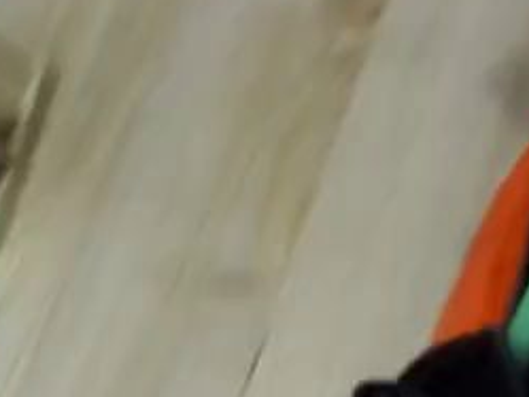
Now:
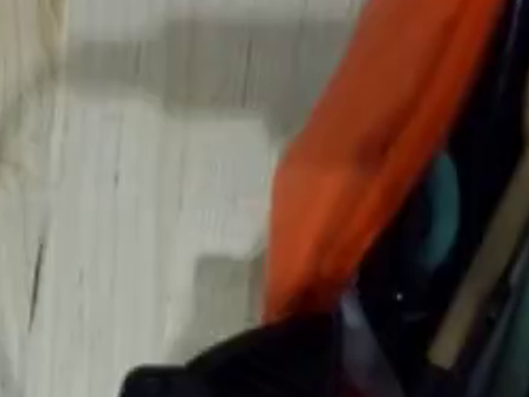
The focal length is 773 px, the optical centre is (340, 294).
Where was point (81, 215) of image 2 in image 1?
[293, 311]
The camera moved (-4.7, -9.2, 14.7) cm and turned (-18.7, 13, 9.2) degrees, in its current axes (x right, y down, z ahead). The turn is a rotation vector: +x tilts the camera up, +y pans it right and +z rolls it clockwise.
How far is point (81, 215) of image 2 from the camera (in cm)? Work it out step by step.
In image 1: (293, 311)
Lens distortion: small
With the camera's turn undone = (293, 311) rotated by (18.7, -13, -9.2) degrees = (86, 70)
Disparity in y = 70 − 215 = -145 px
Pixels from centre = 70 − 294 = -224 px
Depth = (focal length × move down − pixels from centre × move ahead) ÷ disparity = (773 × (-9.2) − (-224) × 14.7) ÷ (-145) = (-7111.6 − (-3292.8)) ÷ (-145) = -3818.8 ÷ (-145) = 26.3 cm
